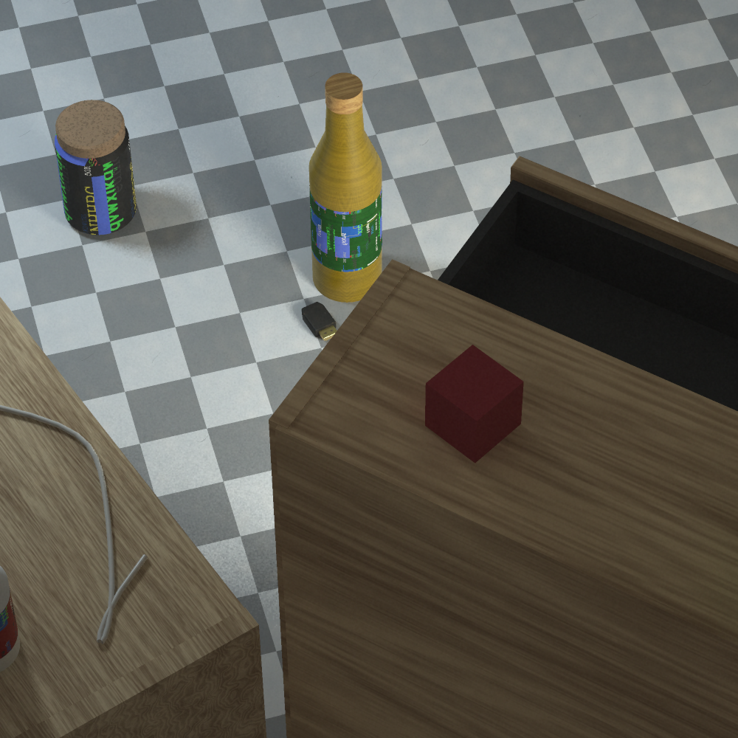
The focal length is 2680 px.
Compare the depth of the cube near (x=474, y=403) and the plug near (x=319, y=320). Which is farther?
Answer: plug
what depth is the spot at (x=229, y=581) at
In m, please. Leave out the unit.
Answer: 2.11
Which object has the greater depth, the spot at (x=159, y=734) or the bottle near (x=345, y=198)?
Answer: bottle near (x=345, y=198)
distance from camera to the spot at (x=348, y=302), in m? Leave out the unit.
Answer: 2.29
Tell me the distance from the viewpoint to the spot at (x=642, y=475). In m, please. Leave out the unit.
Answer: 1.63
Camera-to-spot at (x=337, y=328) range, in m? Leave out the unit.
Answer: 2.27
